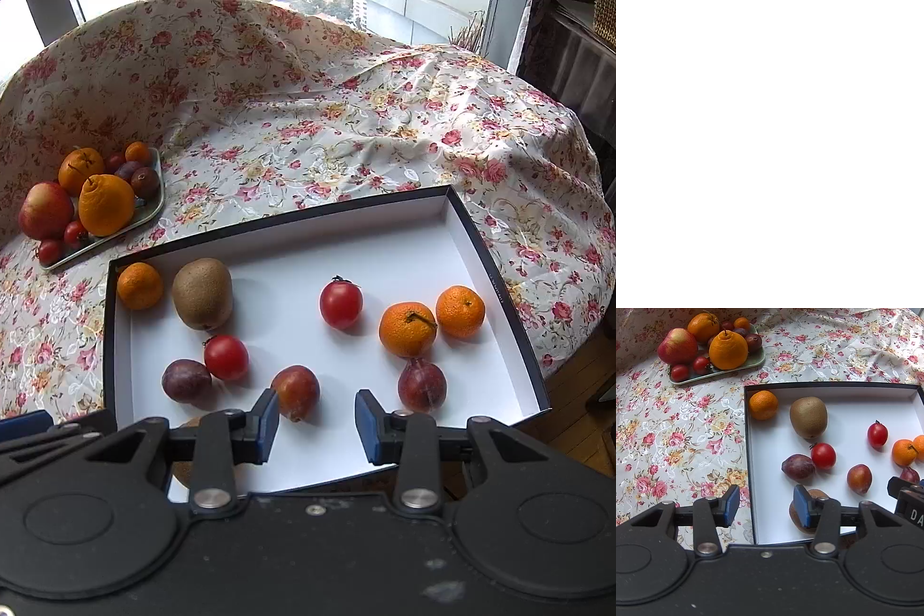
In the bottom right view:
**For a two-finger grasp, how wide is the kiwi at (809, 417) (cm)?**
5.1 cm

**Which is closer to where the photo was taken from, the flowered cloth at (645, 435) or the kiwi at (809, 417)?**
The kiwi

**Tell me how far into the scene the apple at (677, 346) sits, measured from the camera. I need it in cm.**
29.3 cm

